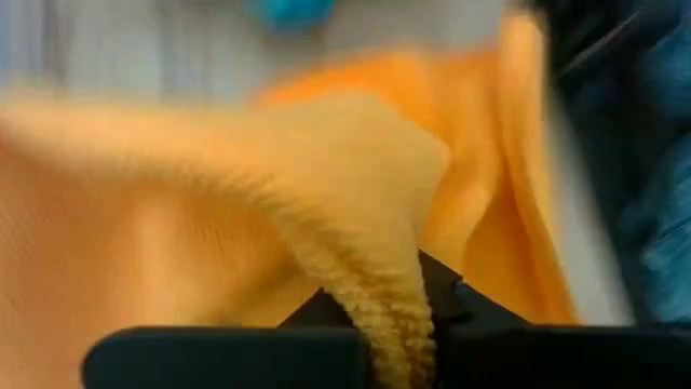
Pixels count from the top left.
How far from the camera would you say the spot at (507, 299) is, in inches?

5.6 in

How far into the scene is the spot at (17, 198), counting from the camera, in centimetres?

12.5 cm

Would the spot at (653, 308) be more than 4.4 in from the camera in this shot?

yes

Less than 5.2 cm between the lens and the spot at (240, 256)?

no

